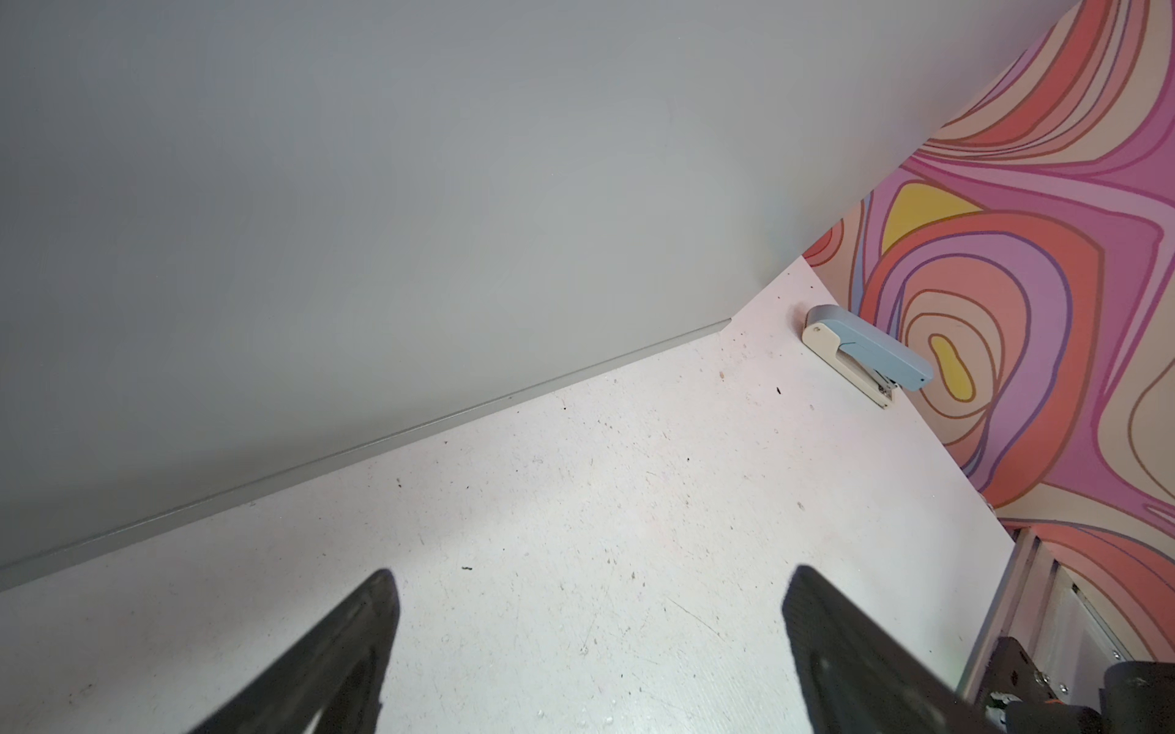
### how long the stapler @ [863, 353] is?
Somewhere around 15.1 cm.

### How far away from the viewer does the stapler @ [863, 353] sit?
I'd estimate 50.1 cm.

